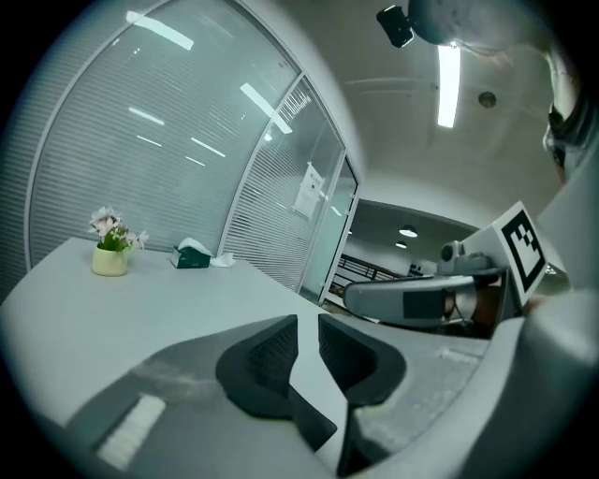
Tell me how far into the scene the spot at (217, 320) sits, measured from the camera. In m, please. 0.312 m.
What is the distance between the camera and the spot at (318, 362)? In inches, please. 11.2 in.
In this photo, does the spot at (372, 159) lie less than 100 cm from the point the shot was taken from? Nope.
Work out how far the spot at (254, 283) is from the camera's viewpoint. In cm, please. 62.4 cm.
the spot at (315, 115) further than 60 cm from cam Yep.
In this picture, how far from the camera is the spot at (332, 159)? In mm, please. 1492 mm.
